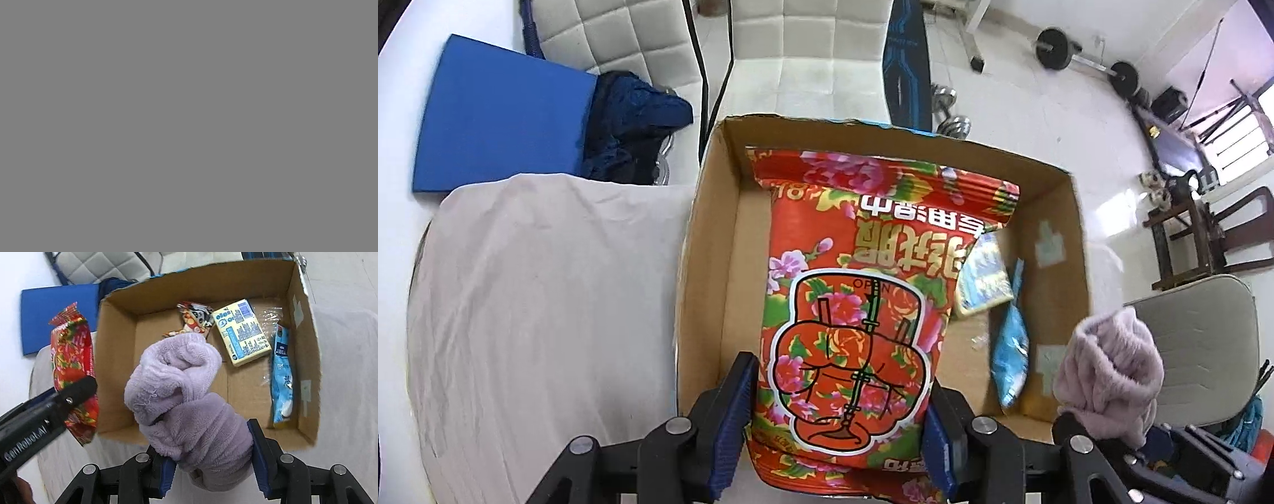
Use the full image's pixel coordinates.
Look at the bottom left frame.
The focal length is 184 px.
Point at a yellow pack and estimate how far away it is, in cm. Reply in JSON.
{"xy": [241, 331], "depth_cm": 27.6}
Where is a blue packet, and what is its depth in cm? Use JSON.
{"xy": [281, 370], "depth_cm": 27.3}
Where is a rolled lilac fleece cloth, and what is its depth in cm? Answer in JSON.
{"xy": [185, 394], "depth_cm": 8.4}
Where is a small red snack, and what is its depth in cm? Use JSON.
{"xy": [194, 319], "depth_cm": 30.7}
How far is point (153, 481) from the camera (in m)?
0.07
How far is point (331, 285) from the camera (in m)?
0.92
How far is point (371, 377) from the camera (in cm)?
25.6
